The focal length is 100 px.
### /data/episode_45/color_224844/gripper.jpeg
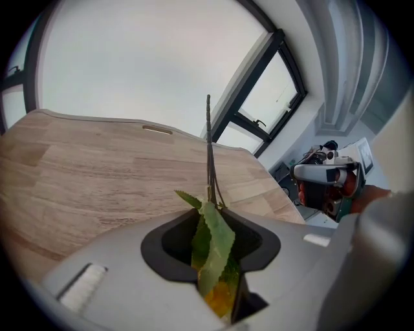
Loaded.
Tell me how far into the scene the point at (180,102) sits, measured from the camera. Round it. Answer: 24 in.
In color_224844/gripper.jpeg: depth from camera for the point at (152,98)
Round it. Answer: 21 in.
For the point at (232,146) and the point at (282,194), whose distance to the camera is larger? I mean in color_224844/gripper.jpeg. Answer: The point at (232,146).
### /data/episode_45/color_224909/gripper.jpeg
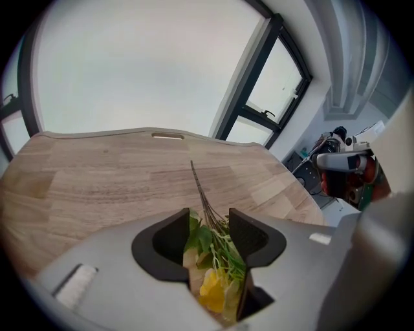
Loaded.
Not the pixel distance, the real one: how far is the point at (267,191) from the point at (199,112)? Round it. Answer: 27 in.
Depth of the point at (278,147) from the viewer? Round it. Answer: 45 in.
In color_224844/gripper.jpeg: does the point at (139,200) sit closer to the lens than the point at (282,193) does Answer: Yes.
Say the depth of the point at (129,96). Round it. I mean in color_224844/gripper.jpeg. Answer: 18 in.
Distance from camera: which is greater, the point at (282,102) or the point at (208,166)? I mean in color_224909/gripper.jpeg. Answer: The point at (282,102).
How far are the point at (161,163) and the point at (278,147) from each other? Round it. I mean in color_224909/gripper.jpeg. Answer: 55 in.
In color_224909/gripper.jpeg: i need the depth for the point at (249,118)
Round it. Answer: 32 in.
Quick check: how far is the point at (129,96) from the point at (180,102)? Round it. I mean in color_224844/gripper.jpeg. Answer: 14 in.
